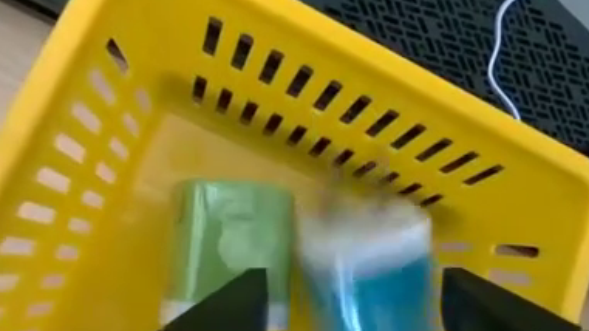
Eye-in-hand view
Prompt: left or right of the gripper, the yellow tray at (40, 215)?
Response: Confirmed: left.

